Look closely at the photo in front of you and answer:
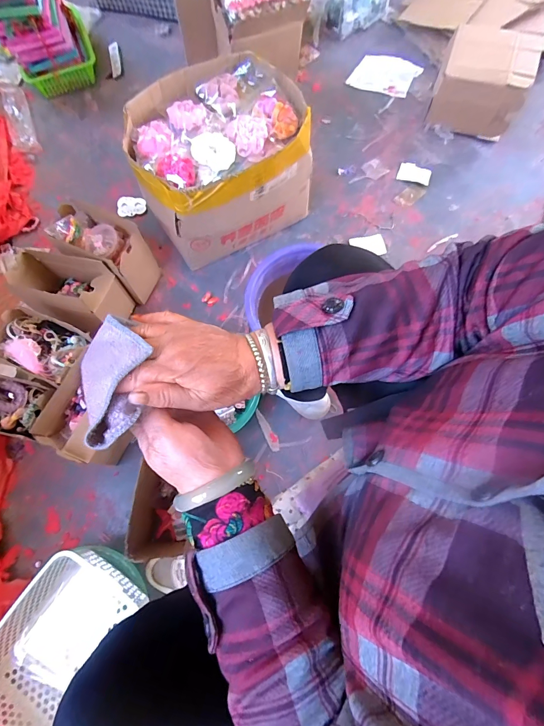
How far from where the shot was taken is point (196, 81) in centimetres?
80.8

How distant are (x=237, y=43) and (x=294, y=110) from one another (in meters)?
0.49

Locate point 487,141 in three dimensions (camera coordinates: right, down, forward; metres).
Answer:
(0.636, -0.656, 1.103)

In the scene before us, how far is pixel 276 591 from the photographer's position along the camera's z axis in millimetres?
243

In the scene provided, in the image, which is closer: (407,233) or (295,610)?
(295,610)

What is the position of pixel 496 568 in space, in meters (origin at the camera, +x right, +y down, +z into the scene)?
(0.104, 0.098, 0.167)

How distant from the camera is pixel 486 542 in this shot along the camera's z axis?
0.578ft

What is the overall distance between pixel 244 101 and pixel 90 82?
0.78m

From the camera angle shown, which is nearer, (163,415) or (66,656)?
(163,415)

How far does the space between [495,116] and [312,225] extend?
0.60m

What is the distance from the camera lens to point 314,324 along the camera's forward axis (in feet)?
0.97

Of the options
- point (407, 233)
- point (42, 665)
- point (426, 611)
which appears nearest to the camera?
point (426, 611)

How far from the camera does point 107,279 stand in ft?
2.49

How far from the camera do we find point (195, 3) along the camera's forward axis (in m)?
1.10

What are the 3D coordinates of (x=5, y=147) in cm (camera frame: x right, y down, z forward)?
(-86.3, -68.8, 105.8)

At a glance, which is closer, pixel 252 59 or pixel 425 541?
pixel 425 541

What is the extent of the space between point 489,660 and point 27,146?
4.960 feet

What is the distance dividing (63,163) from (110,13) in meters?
0.81

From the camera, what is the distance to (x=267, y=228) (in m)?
0.91

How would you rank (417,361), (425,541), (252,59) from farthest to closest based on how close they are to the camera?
(252,59), (417,361), (425,541)

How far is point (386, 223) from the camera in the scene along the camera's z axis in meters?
0.99

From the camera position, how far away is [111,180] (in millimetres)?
1054

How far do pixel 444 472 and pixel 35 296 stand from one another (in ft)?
2.64
